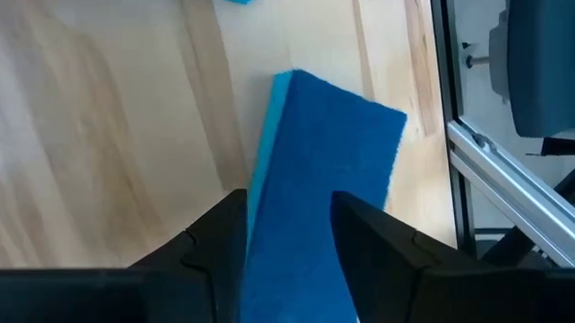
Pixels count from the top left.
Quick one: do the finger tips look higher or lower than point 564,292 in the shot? higher
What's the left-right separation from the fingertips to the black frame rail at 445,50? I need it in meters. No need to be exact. right: 0.09 meters
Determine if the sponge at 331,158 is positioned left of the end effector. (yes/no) no
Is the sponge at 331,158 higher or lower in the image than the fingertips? higher
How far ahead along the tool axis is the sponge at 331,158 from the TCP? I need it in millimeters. 18 millimeters
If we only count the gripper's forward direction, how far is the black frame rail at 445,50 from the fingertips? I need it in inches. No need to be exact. 4 inches
